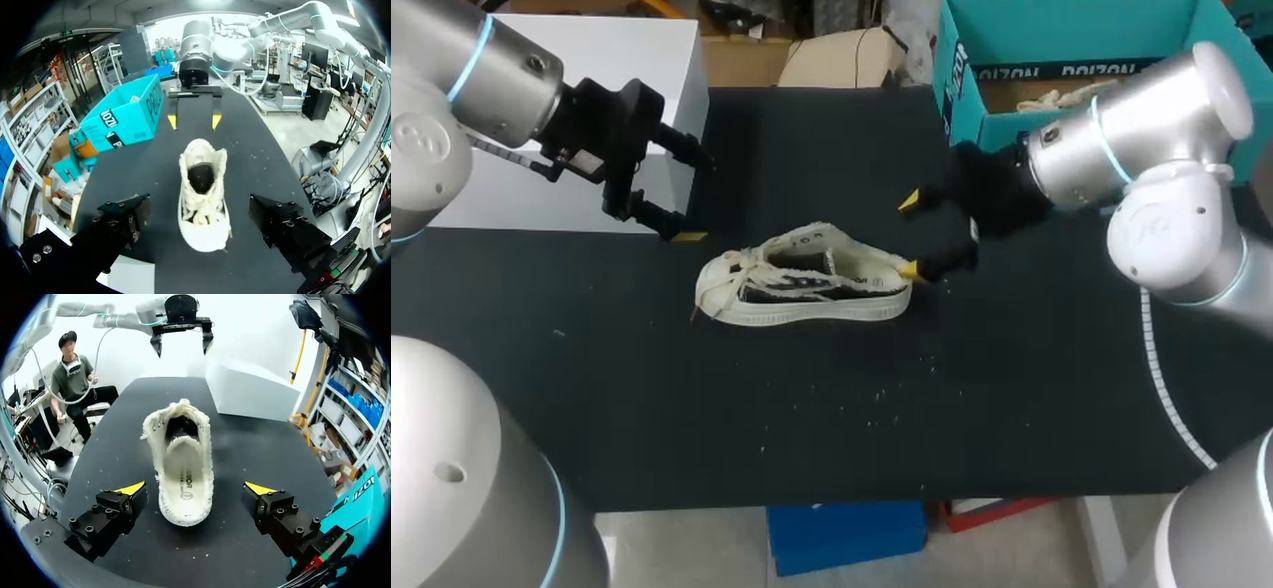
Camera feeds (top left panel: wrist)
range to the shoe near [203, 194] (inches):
9
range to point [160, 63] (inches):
65
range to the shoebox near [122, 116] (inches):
16
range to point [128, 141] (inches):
19
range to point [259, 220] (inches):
3
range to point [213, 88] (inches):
12
